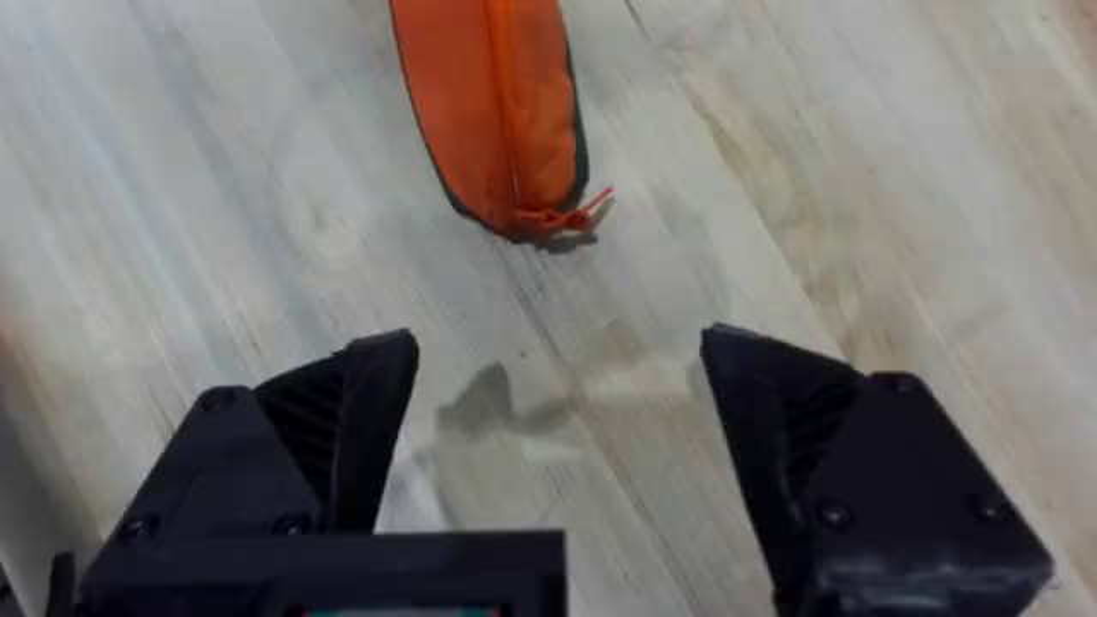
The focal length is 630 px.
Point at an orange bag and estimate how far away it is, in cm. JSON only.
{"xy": [485, 59], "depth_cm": 26.3}
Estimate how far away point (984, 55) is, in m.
0.344
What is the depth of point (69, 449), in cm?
34.1
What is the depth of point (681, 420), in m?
0.333
